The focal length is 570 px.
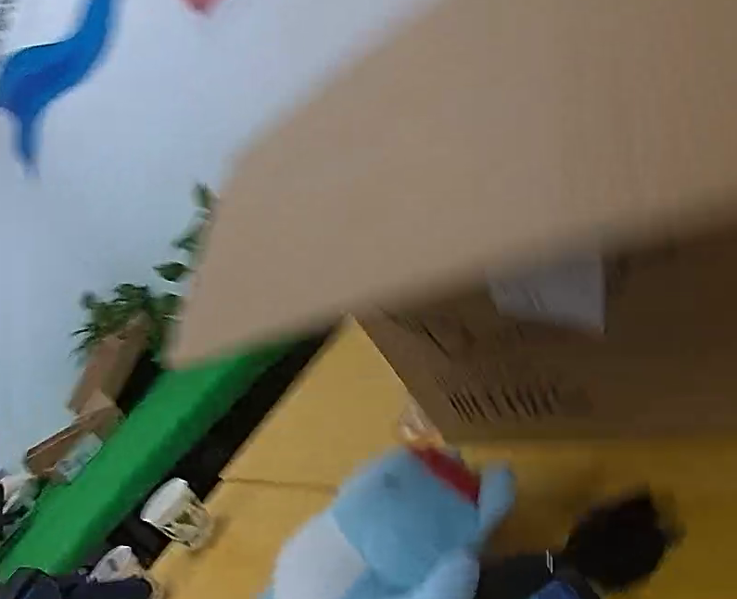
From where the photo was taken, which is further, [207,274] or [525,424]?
[525,424]

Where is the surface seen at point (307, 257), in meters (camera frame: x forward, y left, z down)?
(0.200, 0.021, -0.015)

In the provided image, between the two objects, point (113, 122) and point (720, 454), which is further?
point (113, 122)

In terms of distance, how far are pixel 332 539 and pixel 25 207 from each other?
235.9 cm

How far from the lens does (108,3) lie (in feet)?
4.138

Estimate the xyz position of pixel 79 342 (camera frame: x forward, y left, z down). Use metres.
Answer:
(2.158, 1.197, 0.149)

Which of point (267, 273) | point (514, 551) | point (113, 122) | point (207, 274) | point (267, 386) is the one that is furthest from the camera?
point (113, 122)

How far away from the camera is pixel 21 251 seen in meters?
2.072

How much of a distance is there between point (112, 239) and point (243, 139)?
98.6 centimetres

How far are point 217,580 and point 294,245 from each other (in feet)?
1.478

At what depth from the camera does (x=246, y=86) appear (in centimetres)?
127.4

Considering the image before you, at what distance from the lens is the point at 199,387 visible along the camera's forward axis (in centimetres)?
121.6

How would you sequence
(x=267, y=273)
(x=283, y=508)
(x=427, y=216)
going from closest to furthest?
(x=427, y=216) → (x=267, y=273) → (x=283, y=508)

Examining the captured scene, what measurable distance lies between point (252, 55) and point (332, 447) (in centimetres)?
95.2

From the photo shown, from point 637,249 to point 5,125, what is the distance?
2.424 meters

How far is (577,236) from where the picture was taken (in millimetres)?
111

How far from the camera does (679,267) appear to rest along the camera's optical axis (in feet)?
0.773

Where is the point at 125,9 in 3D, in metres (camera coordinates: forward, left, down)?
(1.257, 0.589, -0.786)

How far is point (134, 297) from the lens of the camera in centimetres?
215.0

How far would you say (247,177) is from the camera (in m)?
0.292

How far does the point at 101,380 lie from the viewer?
1.538 meters

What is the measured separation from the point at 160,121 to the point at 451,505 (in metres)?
1.471

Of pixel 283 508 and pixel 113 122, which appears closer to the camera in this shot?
pixel 283 508
